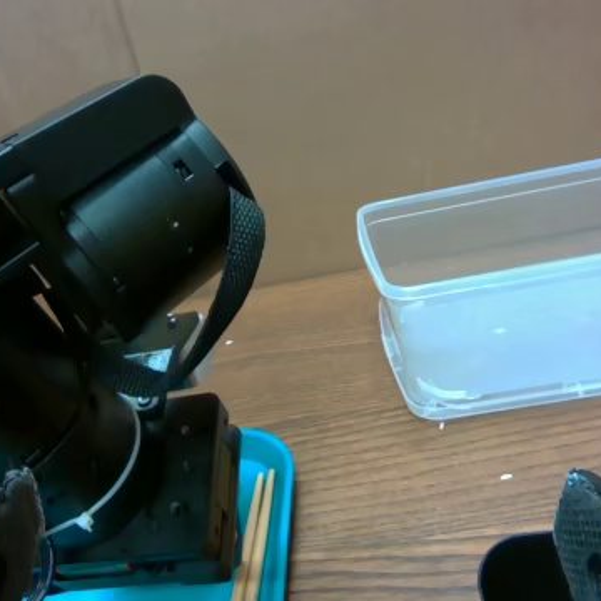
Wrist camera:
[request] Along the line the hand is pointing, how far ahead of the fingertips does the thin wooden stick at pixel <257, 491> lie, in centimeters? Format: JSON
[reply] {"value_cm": 18.8}
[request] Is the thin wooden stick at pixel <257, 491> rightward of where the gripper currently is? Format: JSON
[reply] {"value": false}
